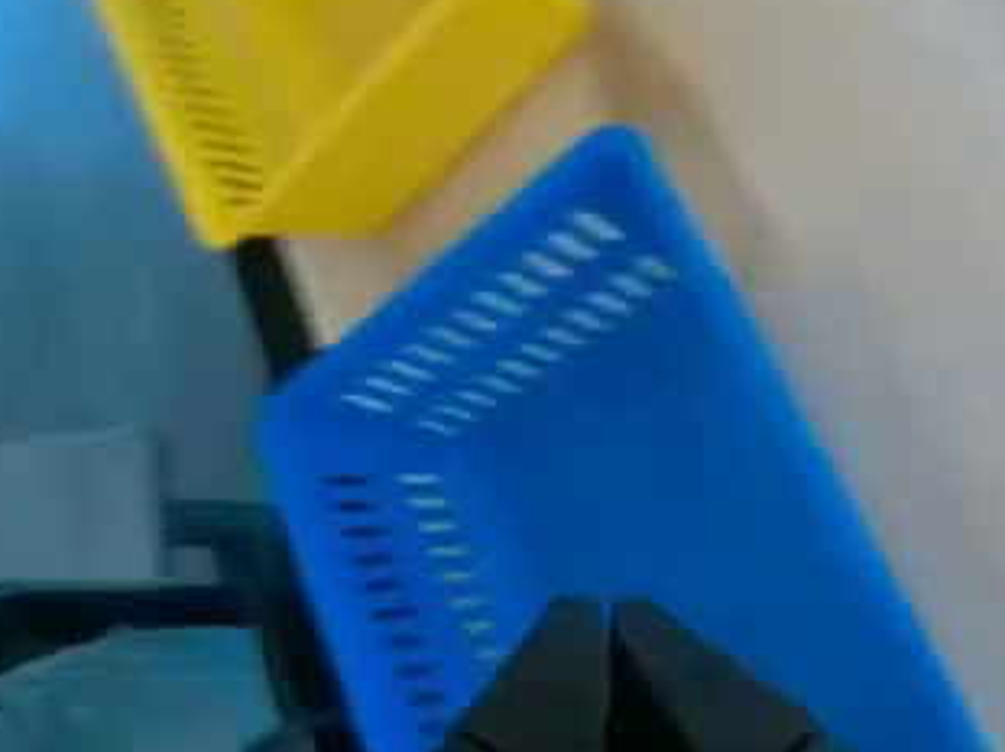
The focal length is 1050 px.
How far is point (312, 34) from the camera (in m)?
0.328
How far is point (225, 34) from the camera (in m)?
0.329
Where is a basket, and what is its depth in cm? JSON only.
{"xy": [342, 11], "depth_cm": 32.2}
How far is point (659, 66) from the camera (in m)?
0.261
